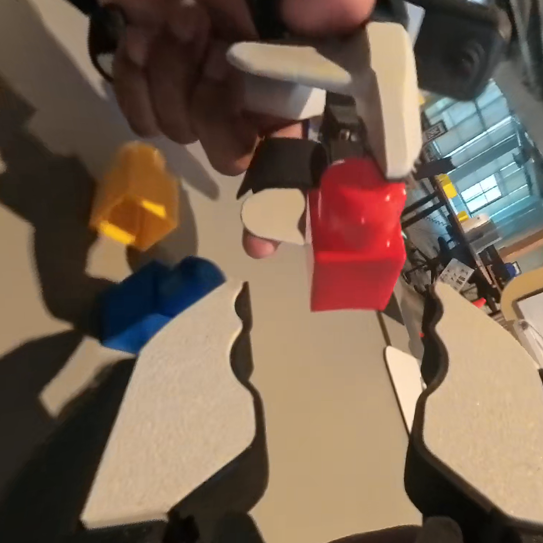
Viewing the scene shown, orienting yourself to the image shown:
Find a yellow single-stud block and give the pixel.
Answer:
[136, 203]

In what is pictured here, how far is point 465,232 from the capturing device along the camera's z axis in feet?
13.387

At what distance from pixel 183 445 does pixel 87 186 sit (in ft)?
0.685

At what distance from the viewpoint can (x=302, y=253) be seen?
0.428 meters

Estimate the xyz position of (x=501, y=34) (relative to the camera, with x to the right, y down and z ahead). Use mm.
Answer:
(120, -120, 200)

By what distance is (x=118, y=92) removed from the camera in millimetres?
201

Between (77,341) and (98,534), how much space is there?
0.483ft

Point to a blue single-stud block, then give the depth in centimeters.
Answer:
[151, 301], 18.7 centimeters

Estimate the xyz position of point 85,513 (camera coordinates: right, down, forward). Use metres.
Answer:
(-0.027, 0.037, 0.062)

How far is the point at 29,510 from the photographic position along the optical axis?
0.064 metres

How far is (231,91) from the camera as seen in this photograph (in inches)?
7.58

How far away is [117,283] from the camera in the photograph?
0.212 metres

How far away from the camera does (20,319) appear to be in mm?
181

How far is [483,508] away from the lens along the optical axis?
0.176ft
